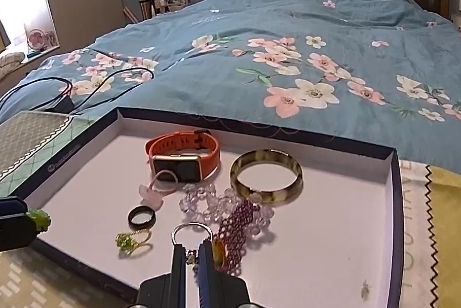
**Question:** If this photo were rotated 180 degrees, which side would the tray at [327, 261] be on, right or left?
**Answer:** left

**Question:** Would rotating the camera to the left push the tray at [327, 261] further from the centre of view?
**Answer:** yes

